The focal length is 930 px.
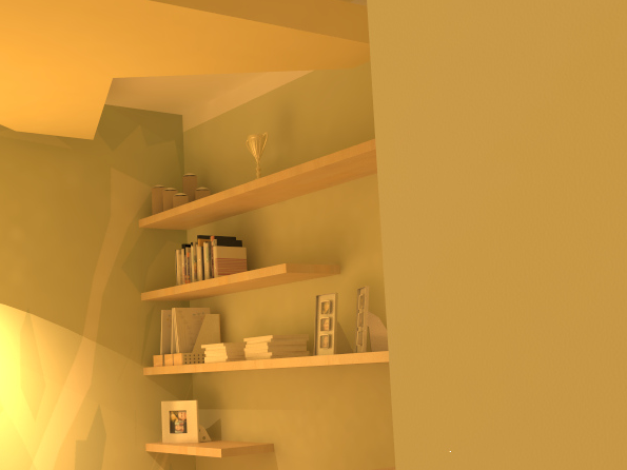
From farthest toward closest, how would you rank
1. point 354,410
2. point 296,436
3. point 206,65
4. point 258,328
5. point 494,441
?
point 258,328
point 296,436
point 354,410
point 206,65
point 494,441

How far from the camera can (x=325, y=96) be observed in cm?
430

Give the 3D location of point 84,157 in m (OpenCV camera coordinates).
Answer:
(-1.21, -0.41, 4.92)

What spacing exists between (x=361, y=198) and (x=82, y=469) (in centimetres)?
201

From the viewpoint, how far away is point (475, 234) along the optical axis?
0.86m

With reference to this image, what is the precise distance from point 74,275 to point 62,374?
0.51 meters

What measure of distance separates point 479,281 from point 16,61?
3101mm

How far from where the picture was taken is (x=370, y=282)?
399 cm

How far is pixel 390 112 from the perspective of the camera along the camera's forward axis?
0.96 meters

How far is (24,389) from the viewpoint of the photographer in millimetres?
4533

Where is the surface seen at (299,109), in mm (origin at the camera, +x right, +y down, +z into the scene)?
(-66, -595, 4448)

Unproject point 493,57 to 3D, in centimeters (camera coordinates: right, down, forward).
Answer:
(16, -16, 86)

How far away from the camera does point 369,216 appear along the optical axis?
4.02m

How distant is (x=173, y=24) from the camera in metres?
3.31

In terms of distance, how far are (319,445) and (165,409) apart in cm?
103

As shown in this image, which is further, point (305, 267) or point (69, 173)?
point (69, 173)

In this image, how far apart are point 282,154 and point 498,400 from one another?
12.3ft

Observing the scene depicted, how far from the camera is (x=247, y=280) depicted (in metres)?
4.23

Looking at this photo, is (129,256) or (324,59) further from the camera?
(129,256)

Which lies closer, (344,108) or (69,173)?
(344,108)

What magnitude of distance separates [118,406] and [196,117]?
1638 millimetres

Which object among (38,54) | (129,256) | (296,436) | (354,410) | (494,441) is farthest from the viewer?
(129,256)

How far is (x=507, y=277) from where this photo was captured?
0.83m
